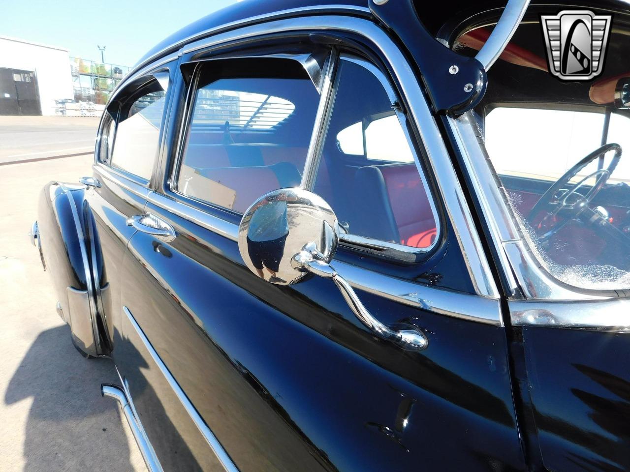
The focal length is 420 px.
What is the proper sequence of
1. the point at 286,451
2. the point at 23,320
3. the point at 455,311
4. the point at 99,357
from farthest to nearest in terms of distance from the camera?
the point at 23,320 → the point at 99,357 → the point at 286,451 → the point at 455,311

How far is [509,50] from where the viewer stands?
95 cm

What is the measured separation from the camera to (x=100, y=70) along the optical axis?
50156 mm

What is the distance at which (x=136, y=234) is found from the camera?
1.78 meters

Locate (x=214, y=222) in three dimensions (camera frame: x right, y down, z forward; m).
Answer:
(-0.32, -0.04, 1.36)

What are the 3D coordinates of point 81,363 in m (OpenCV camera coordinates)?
(-1.63, 0.89, 2.94)

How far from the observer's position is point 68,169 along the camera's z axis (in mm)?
10344

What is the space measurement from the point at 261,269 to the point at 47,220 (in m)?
2.34

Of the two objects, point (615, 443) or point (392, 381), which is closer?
point (615, 443)

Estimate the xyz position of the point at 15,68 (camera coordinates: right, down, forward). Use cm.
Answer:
(-2525, -1413, 3538)

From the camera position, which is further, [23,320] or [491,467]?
[23,320]

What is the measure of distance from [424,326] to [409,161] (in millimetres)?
374

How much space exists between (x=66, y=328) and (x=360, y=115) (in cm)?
330

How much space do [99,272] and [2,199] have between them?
667 centimetres

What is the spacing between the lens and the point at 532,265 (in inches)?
29.0

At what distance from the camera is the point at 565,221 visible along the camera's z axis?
1072mm

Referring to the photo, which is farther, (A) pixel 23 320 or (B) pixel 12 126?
(B) pixel 12 126

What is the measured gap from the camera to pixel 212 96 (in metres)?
1.64

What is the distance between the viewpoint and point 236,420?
1.08 meters

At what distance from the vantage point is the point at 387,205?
1.05 m

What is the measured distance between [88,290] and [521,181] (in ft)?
7.02

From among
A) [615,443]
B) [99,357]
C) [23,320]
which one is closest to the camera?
[615,443]

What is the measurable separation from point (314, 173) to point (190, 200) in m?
0.64
